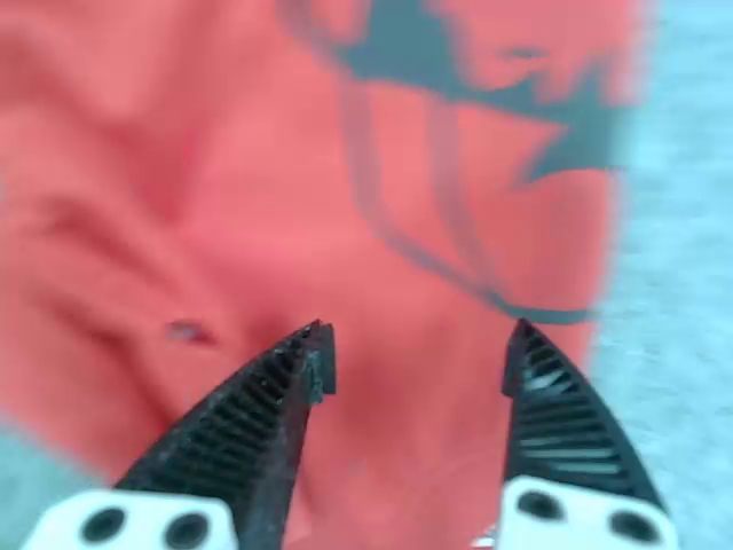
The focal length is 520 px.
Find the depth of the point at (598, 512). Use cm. I'd estimate 7.2 cm.
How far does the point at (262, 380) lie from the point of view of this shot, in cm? It's roughly 10.8 cm from the lens.
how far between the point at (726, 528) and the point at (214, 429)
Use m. Best guess: 0.234 m.
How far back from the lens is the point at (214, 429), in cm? The depth is 9.3 cm.
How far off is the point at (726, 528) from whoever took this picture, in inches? Its depth is about 8.5 in.
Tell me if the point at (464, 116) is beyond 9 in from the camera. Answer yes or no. No.
